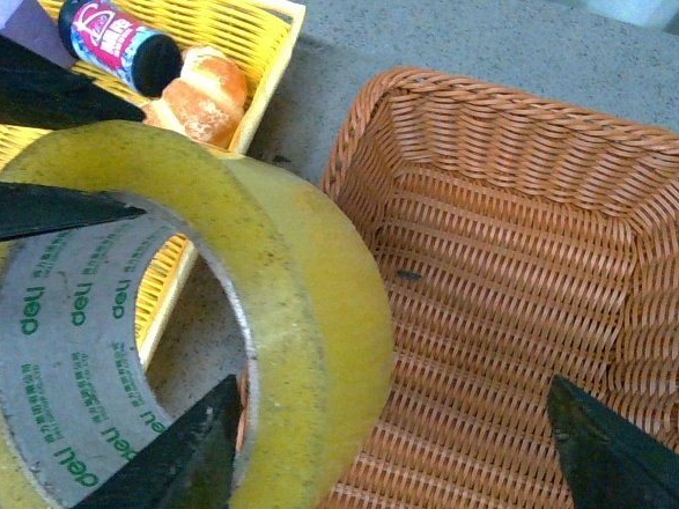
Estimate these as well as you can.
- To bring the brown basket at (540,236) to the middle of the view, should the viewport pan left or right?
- right
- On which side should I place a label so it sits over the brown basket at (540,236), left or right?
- right
